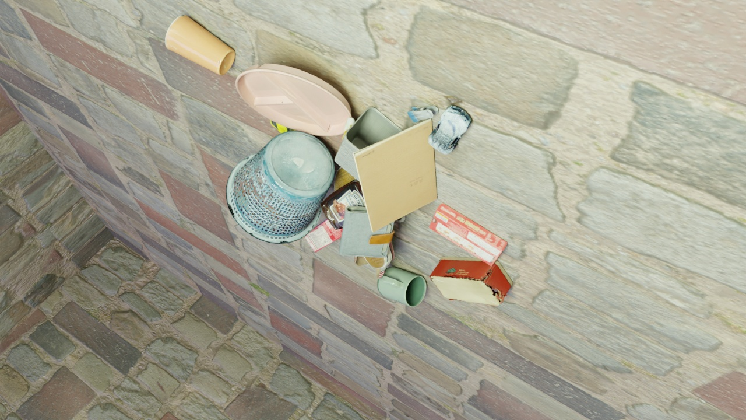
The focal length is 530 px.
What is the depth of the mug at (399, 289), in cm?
136.3
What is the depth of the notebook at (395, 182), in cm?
97.4
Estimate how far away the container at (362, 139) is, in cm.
100.5
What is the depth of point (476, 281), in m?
1.131
